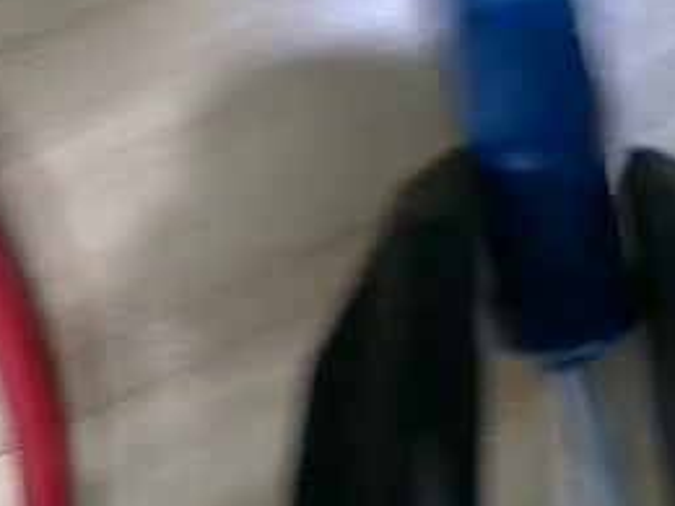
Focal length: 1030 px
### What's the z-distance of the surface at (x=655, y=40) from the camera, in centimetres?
Maybe 13.7 cm.

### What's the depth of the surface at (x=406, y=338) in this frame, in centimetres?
9.5 cm.

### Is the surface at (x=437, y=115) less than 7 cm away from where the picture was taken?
Nope

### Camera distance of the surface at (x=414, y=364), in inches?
The camera is 3.7 in from the surface at (x=414, y=364).

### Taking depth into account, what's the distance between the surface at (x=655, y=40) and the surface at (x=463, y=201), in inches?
approx 1.8 in

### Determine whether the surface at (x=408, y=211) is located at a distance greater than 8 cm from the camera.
Yep

